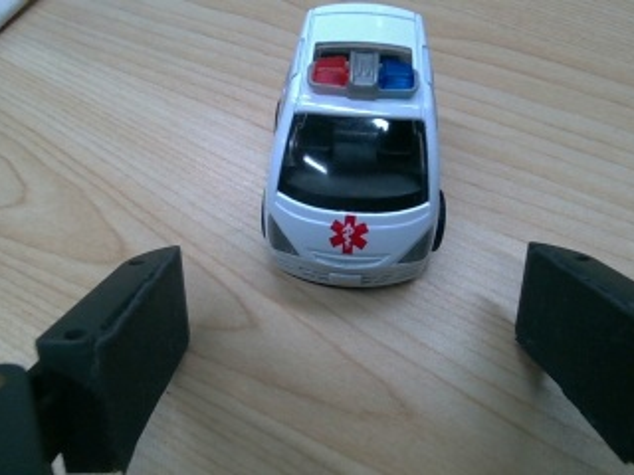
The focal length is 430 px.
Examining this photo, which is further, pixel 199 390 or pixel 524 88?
pixel 524 88

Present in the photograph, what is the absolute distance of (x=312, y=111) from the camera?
8.8 centimetres

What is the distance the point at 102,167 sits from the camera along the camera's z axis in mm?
128

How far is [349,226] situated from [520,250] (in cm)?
5.2

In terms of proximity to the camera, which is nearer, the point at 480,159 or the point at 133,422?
the point at 133,422

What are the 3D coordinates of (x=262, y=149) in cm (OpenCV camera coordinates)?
(-1.7, -2.7, 13.1)

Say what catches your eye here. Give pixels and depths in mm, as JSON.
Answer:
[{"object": "table", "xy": [46, 198], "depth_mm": 123}, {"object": "toy car", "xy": [353, 149], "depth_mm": 92}]

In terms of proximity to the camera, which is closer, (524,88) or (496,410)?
(496,410)

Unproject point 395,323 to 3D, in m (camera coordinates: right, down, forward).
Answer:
(0.019, 0.021, 0.105)

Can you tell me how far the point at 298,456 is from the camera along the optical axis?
9.1 centimetres

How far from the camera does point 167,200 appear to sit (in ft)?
0.40

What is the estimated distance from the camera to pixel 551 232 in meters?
0.12

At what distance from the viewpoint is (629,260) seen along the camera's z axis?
0.370 ft

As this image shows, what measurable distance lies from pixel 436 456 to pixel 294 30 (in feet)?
0.47

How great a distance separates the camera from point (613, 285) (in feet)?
0.22

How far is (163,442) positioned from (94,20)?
153mm

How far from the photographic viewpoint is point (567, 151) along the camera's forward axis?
130mm
